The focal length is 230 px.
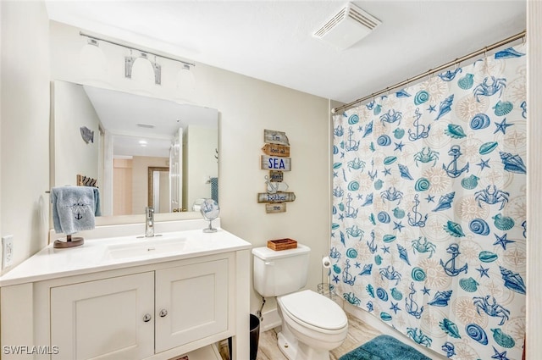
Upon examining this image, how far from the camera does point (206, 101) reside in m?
1.84

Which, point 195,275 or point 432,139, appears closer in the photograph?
point 195,275

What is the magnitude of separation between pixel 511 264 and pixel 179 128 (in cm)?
224

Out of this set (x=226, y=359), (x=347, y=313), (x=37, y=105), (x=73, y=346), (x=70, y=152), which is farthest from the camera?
(x=347, y=313)

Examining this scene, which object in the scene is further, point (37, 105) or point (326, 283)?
point (326, 283)

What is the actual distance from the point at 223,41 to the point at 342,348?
243cm

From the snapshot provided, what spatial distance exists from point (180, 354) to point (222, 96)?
1728 mm

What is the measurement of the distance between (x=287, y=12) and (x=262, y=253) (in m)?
1.64

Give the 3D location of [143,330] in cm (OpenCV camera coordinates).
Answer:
(-59, 70, 107)

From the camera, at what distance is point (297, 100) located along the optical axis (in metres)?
2.32

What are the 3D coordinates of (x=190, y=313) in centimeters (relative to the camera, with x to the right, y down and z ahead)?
(-41, 68, 118)

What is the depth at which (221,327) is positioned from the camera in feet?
4.17

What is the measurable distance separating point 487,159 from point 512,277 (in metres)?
0.66

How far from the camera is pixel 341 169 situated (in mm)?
2375

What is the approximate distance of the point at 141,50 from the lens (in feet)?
5.21

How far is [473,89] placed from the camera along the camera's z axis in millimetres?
1416

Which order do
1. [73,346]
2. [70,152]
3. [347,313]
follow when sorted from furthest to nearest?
[347,313] → [70,152] → [73,346]

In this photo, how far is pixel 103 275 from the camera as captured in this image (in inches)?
39.0

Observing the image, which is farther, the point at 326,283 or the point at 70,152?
the point at 326,283

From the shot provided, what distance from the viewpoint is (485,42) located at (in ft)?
5.02

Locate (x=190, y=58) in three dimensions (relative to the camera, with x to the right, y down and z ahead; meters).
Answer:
(-0.60, -0.92, 1.75)

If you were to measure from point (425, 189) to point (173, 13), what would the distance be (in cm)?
196

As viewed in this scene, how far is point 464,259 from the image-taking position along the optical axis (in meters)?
1.45
